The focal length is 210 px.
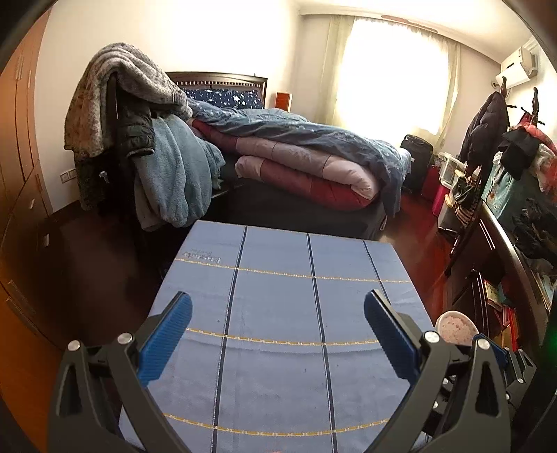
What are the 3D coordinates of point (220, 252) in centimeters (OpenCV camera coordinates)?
(-13.3, 4.8, 47.1)

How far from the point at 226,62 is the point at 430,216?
117.62 inches

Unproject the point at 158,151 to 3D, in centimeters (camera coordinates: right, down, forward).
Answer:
(-35.6, -23.6, 52.5)

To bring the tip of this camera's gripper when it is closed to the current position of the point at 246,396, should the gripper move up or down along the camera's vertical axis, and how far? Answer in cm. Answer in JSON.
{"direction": "down", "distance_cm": 19.9}

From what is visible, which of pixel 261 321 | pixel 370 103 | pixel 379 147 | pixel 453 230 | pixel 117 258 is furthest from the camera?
pixel 370 103

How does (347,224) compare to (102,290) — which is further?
(102,290)

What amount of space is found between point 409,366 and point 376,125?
10.543 ft

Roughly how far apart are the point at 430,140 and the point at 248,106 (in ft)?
7.877

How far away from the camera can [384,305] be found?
0.320 ft

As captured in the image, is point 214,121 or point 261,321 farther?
point 214,121

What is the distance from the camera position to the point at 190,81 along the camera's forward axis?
5.467 ft

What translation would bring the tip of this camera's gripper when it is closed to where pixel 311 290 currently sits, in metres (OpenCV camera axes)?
(0.065, 0.084, 0.286)

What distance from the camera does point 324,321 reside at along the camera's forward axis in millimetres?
358

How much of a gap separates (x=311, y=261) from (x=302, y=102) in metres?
3.332

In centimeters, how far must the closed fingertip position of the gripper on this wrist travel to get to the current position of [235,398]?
23.2

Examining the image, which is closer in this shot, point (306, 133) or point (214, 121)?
point (306, 133)

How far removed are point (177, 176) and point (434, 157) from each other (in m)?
2.983

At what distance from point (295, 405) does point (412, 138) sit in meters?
2.931

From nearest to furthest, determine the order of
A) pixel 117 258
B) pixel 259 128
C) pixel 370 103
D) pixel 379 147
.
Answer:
pixel 379 147 < pixel 259 128 < pixel 117 258 < pixel 370 103

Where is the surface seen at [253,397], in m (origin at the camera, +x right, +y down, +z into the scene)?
(-0.037, 0.236, 0.234)

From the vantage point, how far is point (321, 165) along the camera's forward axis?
65.0 cm

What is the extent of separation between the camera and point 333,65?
243.6cm

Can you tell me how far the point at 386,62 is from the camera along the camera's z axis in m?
1.989

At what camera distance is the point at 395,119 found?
2350 mm

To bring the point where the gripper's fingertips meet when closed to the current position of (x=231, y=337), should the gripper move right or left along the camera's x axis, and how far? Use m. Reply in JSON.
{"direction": "left", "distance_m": 0.078}

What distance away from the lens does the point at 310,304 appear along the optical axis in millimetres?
386

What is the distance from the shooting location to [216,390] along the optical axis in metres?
0.233
